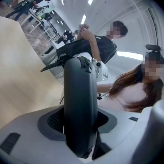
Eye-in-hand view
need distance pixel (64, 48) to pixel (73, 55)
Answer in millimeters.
117

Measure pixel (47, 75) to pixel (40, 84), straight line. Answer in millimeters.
127

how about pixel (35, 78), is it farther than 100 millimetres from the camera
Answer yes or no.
yes

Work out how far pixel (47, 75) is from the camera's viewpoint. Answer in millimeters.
350

